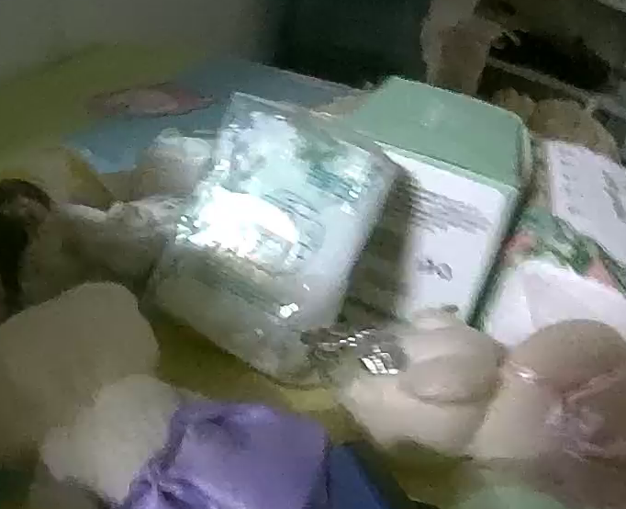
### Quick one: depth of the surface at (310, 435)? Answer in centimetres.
The camera is 11.7cm from the surface at (310, 435).

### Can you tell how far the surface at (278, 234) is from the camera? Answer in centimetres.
Close to 16.3cm.

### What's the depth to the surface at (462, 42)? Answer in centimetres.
129.7cm from the camera.

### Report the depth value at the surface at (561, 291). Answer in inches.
The camera is 6.7in from the surface at (561, 291).

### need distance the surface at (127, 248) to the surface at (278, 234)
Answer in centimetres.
Around 4.9cm, point to point.

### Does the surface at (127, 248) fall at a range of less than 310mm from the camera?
Yep

